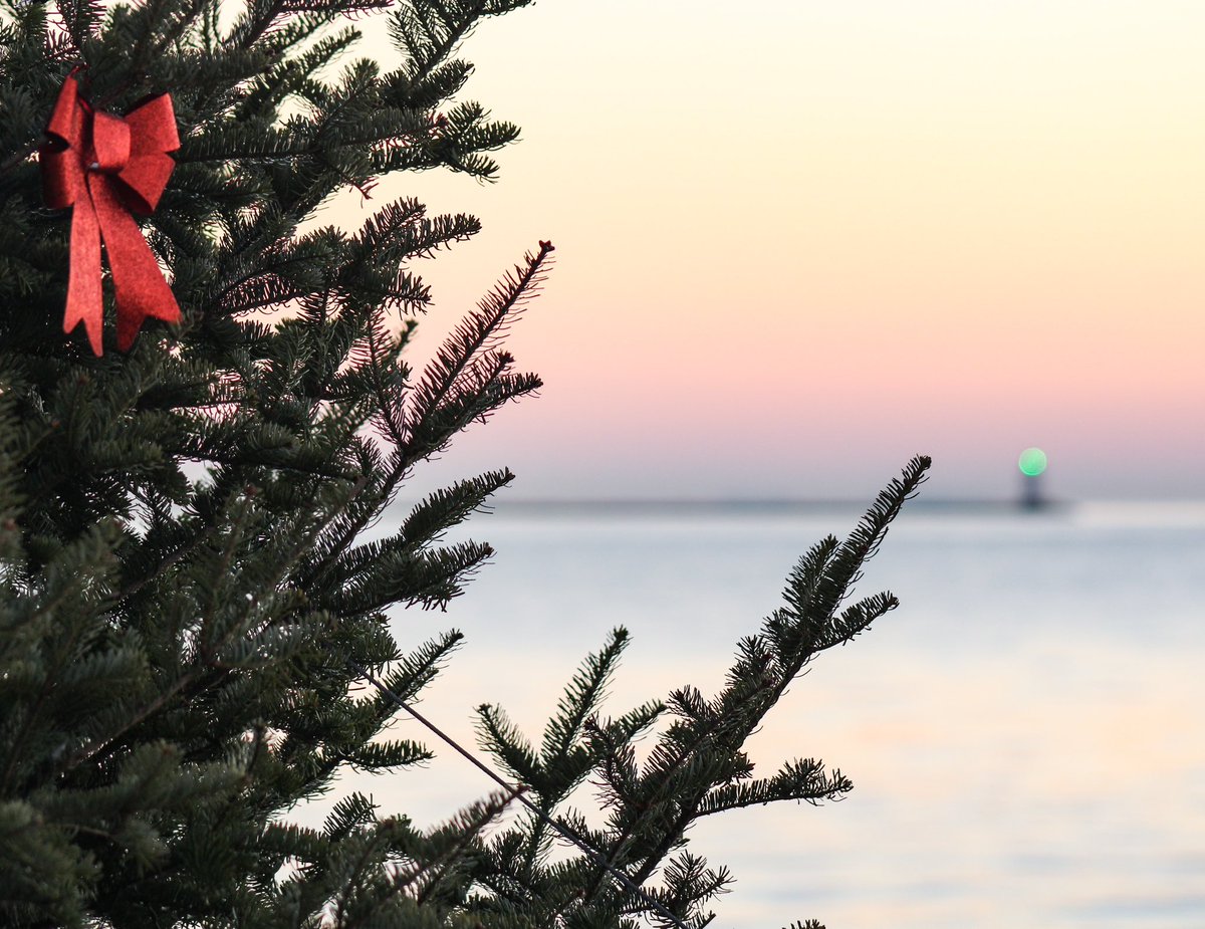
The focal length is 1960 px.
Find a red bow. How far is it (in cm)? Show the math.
Location: (106, 205)
Endpoints: (70, 74), (123, 350)
Size in pixels = √((123 − 70)² + (350 − 74)²) = 281 px
Actual size ≈ 22.5 cm
Depth = focal length × actual size / size in pixels = 1960 × 22.5 / 281 = 156.9 cm
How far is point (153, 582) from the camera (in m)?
1.688
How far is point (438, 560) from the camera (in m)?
1.742
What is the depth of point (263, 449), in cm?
162.4
